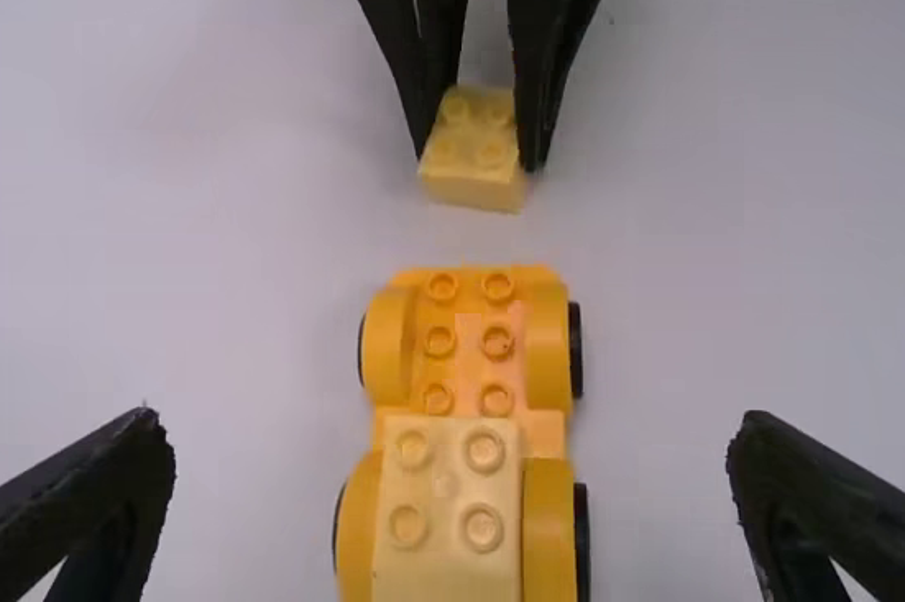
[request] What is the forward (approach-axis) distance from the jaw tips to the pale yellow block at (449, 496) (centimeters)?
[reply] 2.9 cm
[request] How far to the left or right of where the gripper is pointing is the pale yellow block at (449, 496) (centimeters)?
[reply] Right: 0.1 cm
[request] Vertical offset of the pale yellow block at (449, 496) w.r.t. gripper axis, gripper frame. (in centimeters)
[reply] Down: 4.5 cm
